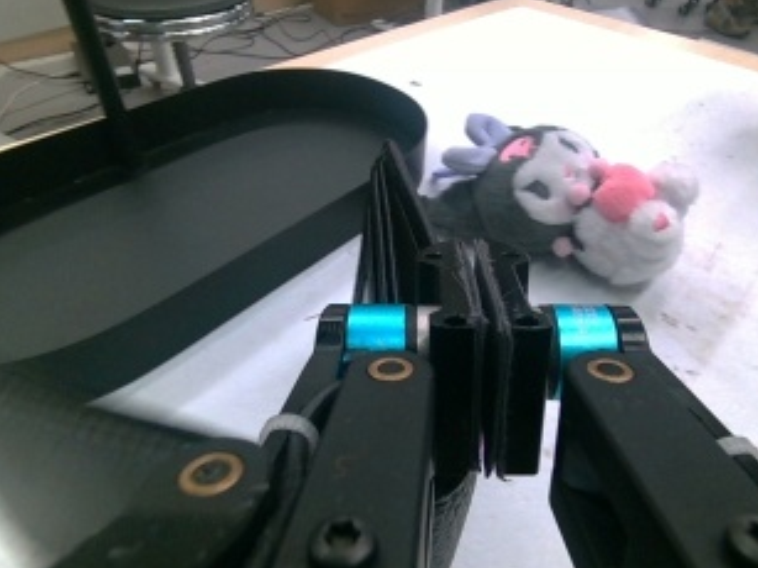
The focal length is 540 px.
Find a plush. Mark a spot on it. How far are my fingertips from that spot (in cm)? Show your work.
Where the fingertips would meet: pixel (465, 317), depth ~ 11.4 cm
Plush: pixel (537, 196), depth ~ 24.7 cm
Ahead = object depth - fingertip depth = 24.7 - 11.4 = 13.3 cm
Right of the fingertips ~ 4.4 cm
Down from the fingertips ~ -4.7 cm
Distance = sqrt(ahead**2 + right**2 + down**2) = sqrt(13.3**2 + 4.4**2 + (-4.7)**2) = 14.8 cm
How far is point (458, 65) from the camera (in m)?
0.47
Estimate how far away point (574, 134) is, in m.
0.26
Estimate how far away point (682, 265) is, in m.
0.28
